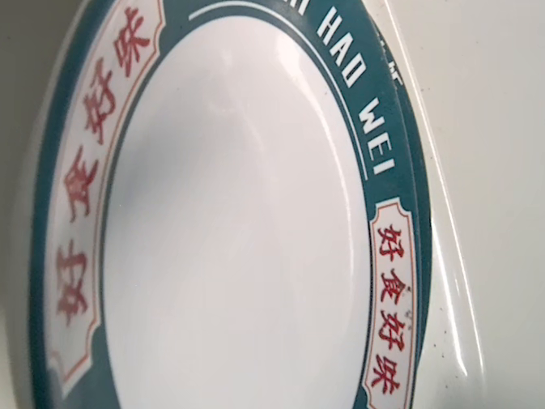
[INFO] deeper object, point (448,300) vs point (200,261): Point (448,300)
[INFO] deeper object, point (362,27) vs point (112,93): Point (362,27)
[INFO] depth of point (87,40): 89 mm
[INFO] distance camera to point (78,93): 90 mm
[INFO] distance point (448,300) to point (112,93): 219 mm
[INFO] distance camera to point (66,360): 92 mm
